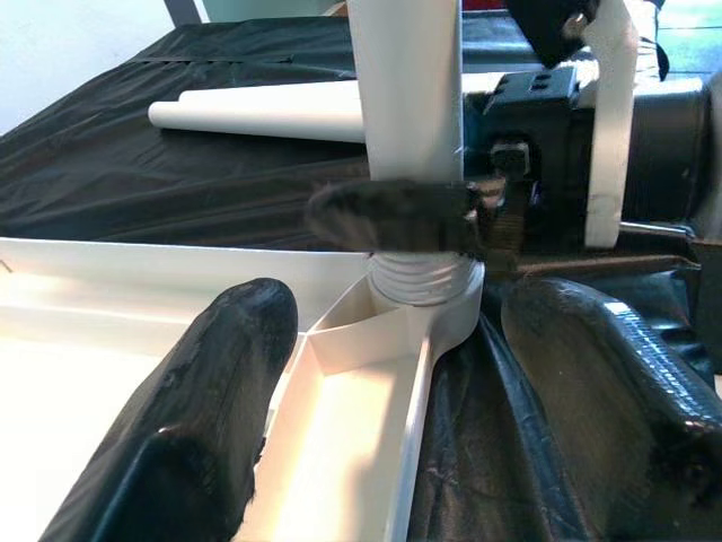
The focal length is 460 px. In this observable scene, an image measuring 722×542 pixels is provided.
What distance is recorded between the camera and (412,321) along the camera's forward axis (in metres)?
0.180

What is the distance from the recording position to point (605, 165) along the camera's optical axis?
4.87 inches

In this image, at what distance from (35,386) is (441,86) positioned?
215mm

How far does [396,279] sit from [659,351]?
115 mm

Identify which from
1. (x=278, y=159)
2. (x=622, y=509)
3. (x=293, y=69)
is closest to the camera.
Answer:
(x=622, y=509)

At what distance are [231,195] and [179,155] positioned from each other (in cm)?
9.5

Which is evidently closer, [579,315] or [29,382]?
[579,315]

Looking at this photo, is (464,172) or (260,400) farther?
(464,172)

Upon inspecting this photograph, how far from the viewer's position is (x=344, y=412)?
0.173m

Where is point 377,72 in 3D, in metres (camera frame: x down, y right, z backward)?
(-0.056, 0.003, -0.130)

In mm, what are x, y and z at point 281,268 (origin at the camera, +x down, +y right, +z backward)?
(-1, -40, -213)

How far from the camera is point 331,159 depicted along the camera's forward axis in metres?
0.329

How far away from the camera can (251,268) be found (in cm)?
21.8

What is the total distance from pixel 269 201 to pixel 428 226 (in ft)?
0.603

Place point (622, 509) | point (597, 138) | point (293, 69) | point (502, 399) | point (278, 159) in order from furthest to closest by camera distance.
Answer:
point (293, 69) → point (278, 159) → point (502, 399) → point (597, 138) → point (622, 509)

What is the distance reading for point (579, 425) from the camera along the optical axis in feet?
0.244

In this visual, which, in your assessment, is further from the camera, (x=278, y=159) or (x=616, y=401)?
(x=278, y=159)

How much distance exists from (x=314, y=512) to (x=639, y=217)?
138 millimetres

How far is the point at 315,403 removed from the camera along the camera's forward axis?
0.581ft

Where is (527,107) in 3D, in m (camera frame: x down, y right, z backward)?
(-0.047, 0.046, -0.133)

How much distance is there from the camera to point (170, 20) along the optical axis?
79.1 cm

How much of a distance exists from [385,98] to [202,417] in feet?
0.346

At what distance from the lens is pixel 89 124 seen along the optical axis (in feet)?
1.558
